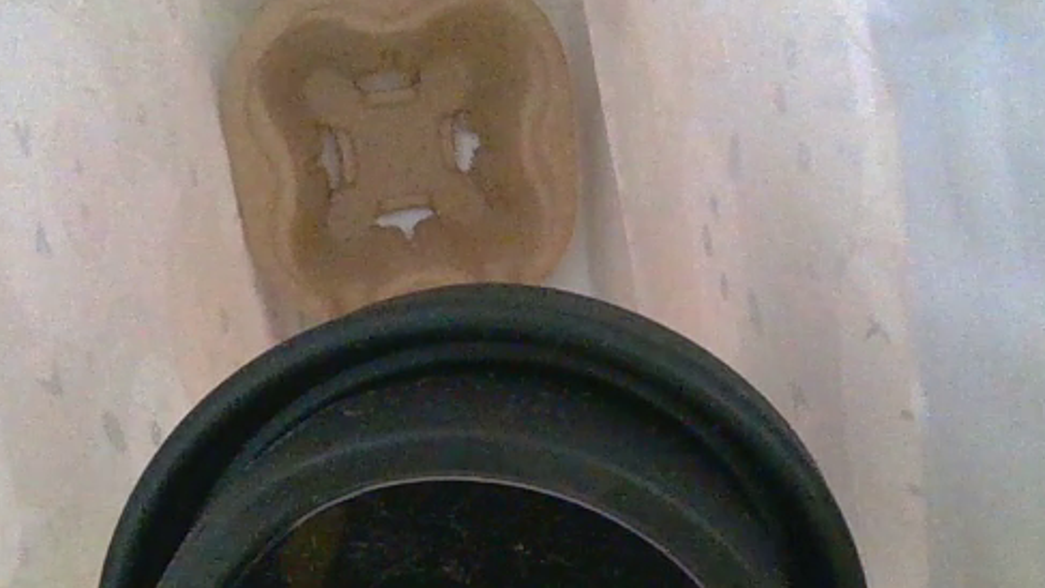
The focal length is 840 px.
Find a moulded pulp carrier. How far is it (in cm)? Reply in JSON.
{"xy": [398, 123], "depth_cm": 29.9}
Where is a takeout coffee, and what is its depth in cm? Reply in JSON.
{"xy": [473, 584], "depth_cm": 7.8}
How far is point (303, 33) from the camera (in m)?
0.25
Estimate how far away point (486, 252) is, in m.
0.29
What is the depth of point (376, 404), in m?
0.08
